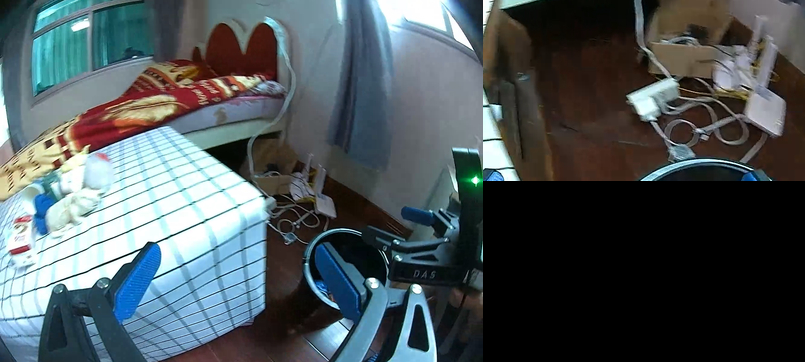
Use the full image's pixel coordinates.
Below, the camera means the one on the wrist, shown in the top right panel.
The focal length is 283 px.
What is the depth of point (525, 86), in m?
0.751
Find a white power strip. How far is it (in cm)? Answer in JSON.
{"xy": [653, 96], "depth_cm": 74.3}
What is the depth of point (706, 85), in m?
0.828
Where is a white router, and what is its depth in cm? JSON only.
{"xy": [765, 110], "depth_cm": 69.1}
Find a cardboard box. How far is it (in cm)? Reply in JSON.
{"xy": [688, 44], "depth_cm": 87.9}
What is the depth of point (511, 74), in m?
0.764
